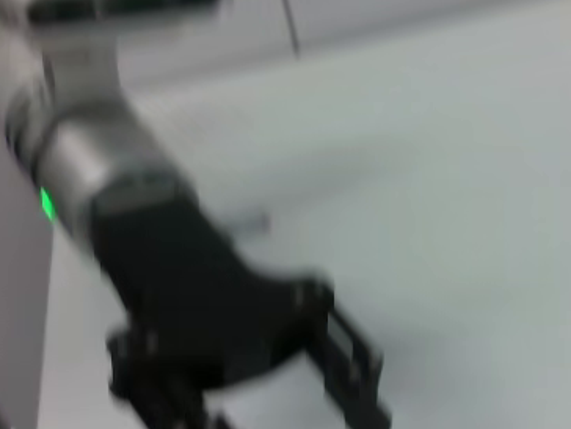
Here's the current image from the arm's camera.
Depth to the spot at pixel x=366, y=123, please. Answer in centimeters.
approx. 70.4 centimeters

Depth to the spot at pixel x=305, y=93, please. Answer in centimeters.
approx. 75.7 centimeters

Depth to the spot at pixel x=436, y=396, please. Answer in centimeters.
approx. 48.4 centimeters

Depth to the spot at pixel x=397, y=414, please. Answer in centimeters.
approx. 48.1 centimeters

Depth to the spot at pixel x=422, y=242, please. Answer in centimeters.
approx. 58.2 centimeters

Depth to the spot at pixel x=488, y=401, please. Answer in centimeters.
approx. 47.4 centimeters

